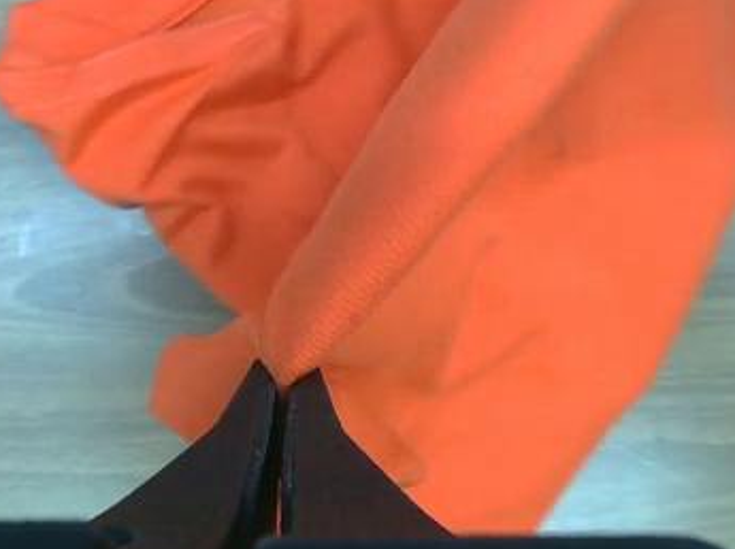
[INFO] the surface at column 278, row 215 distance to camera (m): 0.27
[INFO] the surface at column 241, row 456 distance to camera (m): 0.10
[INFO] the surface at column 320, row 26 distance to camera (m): 0.27
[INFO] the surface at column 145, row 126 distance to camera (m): 0.25
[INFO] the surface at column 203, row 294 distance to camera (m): 0.28
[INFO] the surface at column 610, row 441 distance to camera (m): 0.31
